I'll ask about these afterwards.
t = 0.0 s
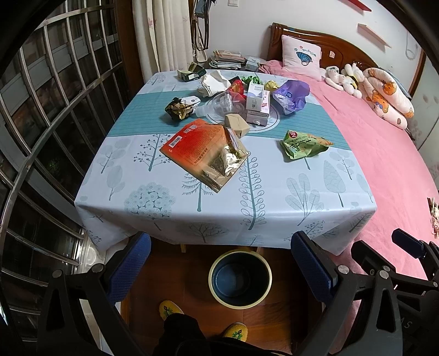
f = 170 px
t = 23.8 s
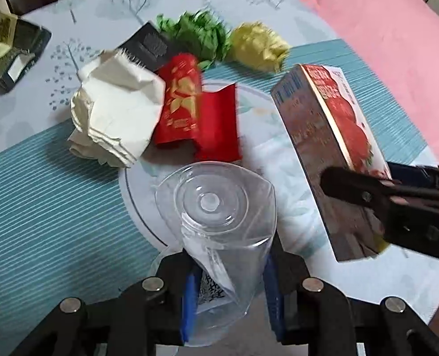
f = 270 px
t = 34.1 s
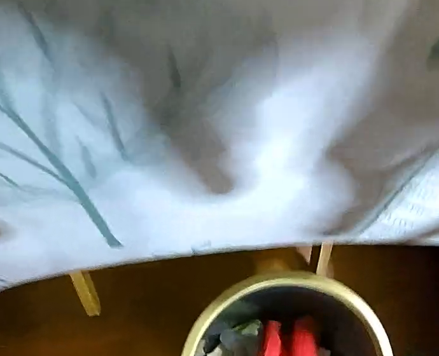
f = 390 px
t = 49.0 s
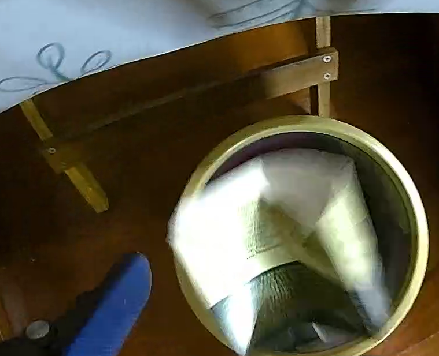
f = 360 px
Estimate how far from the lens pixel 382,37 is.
0.564 m.
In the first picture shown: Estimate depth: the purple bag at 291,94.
0.409 m.
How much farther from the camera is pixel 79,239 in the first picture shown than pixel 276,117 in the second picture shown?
0.204 m.
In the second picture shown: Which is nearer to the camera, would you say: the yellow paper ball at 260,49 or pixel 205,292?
Pixel 205,292.
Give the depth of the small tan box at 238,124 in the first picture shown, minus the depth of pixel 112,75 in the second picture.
0.150 m.
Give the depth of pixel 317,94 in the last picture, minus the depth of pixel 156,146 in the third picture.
0.369 m.
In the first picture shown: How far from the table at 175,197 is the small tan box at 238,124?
0.194 m.
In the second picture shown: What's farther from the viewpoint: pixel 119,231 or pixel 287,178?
Pixel 287,178.
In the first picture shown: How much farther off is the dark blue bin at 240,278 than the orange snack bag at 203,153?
0.441 m.
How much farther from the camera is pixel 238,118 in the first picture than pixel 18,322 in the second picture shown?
0.190 m.
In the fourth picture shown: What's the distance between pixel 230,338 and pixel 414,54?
0.569 m.
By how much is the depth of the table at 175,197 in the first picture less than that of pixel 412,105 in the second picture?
0.322 m.
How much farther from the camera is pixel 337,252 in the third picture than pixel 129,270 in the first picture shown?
0.583 m.
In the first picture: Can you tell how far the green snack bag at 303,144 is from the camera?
0.310 m.
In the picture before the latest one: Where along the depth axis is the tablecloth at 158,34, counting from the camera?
0.074 m.
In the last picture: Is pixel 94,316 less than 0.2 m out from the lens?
Yes.
